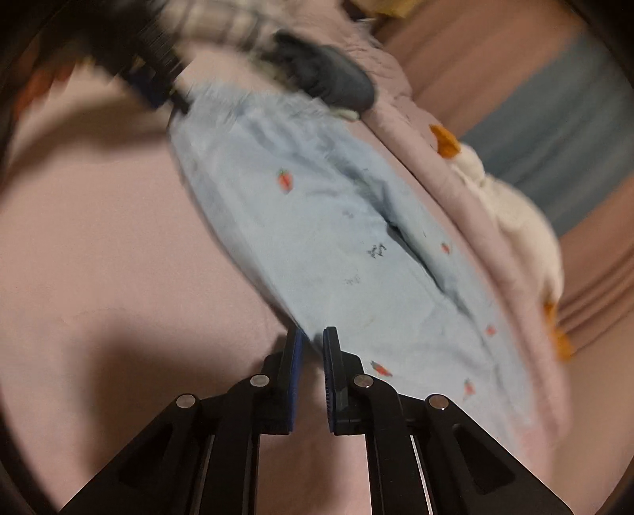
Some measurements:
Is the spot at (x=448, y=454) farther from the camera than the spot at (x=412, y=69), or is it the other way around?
spot at (x=412, y=69)
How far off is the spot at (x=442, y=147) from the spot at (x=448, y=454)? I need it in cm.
73.1
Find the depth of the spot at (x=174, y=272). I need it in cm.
12.3
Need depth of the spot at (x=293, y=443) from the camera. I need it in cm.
11.0
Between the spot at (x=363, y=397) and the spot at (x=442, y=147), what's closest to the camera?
spot at (x=363, y=397)
